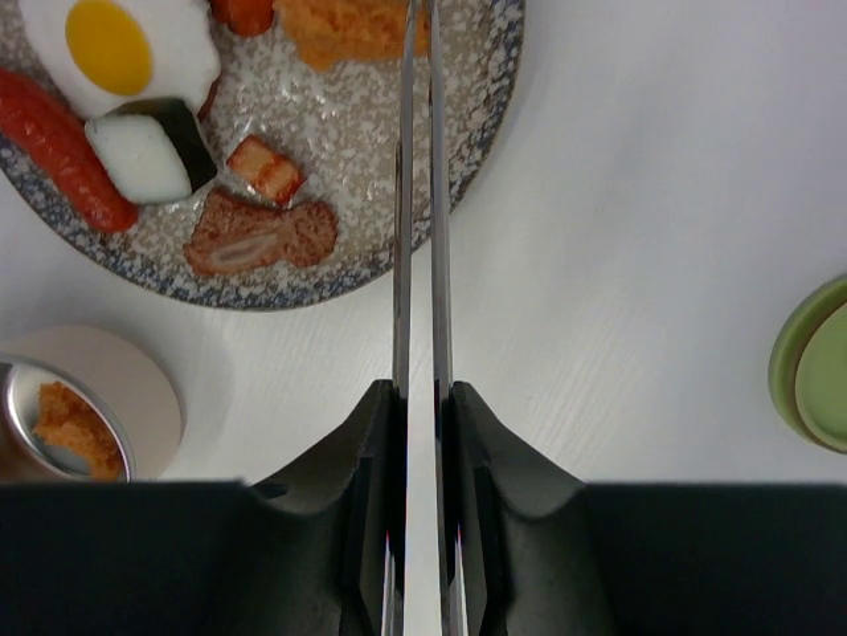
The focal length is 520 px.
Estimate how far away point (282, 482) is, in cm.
7.7
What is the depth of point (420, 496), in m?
0.333
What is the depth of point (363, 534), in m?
0.083
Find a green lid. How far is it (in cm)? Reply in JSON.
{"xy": [822, 371], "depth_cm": 29.1}
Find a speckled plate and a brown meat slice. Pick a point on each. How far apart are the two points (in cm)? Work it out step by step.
Speckled plate: at (334, 119), depth ≈ 26.0 cm
Brown meat slice: at (240, 235), depth ≈ 26.7 cm
Offset in the image plane ≈ 7.6 cm
Depth offset = 26.7 − 26.0 = 0.7 cm
Total distance = √(offset in the image plane² + depth offset²) = √(7.6² + 0.7²) = 7.6 cm
